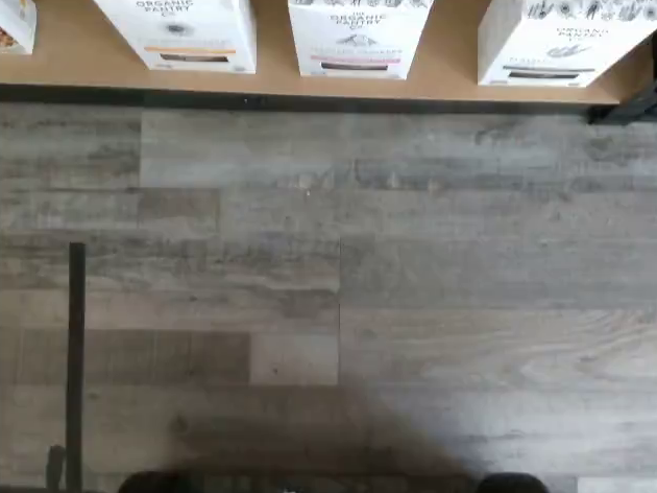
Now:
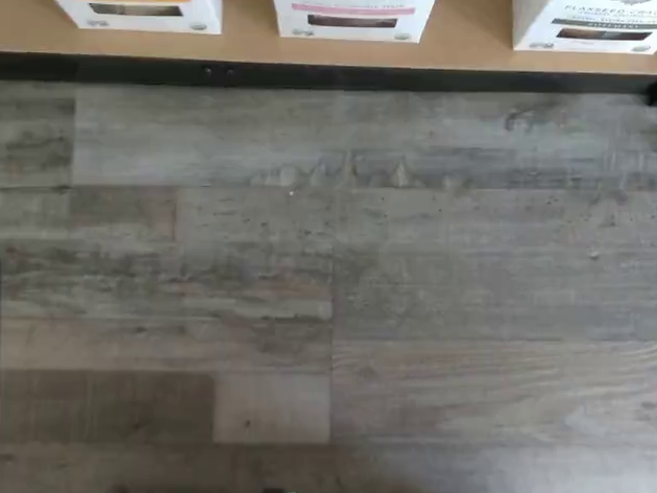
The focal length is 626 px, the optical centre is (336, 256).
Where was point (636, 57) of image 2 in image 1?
[573, 89]
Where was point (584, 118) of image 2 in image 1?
[538, 135]
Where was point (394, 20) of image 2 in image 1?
[385, 66]
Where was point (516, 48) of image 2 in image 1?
[480, 84]
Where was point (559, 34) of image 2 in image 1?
[510, 75]
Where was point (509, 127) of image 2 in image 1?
[478, 142]
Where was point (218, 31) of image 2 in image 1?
[253, 72]
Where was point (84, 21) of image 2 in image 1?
[154, 64]
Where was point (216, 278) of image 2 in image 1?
[250, 260]
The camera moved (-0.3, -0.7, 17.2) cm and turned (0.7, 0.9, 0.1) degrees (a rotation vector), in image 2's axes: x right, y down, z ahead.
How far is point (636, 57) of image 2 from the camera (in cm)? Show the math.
Match in image 1: (573, 89)
Lens distortion: small
With the camera's turn undone = (573, 89) rotated by (-0.7, -0.9, -0.1) degrees = (561, 98)
Disparity in x = 561 - 636 = -75 px
Pixels from centre = 561 - 336 = 225 px
Depth = (focal length * move right - pixels from centre * move ahead) / disparity = (626 * (-0.3) - 225 * 17.2) / (-75) = (-187.8 - 3870) / (-75) = -4057.8 / (-75) = 54.1 cm
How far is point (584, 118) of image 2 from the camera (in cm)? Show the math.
Match in image 1: (538, 135)
Lens distortion: small
With the camera's turn undone = (538, 135) rotated by (-0.7, -0.9, -0.1) degrees = (527, 143)
Disparity in x = 527 - 584 = -57 px
Pixels from centre = 527 - 336 = 191 px
Depth = (focal length * move right - pixels from centre * move ahead) / disparity = (626 * (-0.3) - 191 * 17.2) / (-57) = (-187.8 - 3285.2) / (-57) = -3473 / (-57) = 60.9 cm
